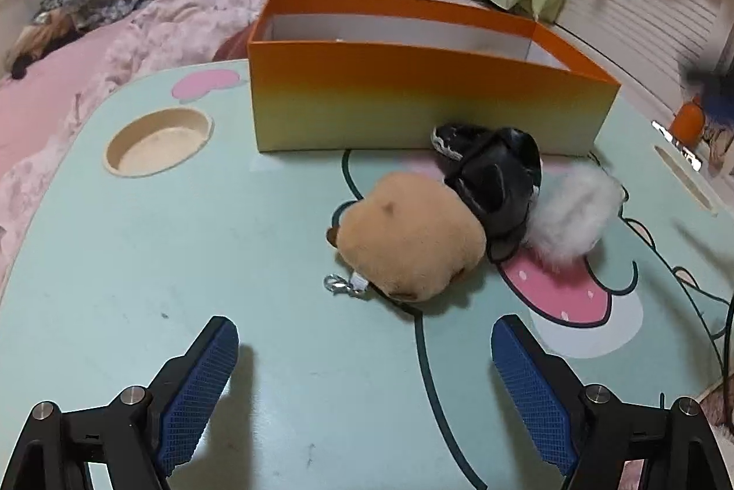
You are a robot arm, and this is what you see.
The physical width of the tan plush @ (411, 237) comes out to 5 cm.
The distance between the camera and the tan plush @ (411, 237) comes out to 13 cm.
The depth of the orange box @ (347, 69) is 16 cm.
